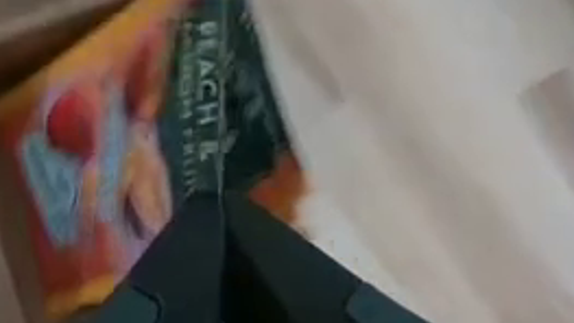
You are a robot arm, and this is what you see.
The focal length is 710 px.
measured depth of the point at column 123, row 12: 7 inches
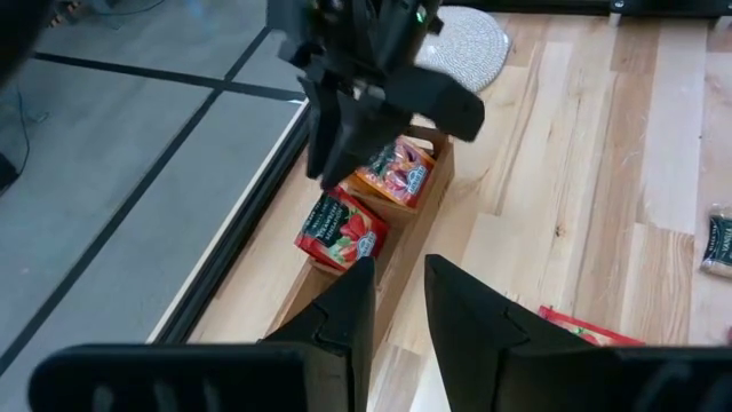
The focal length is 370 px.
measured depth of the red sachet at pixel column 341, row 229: 13 inches
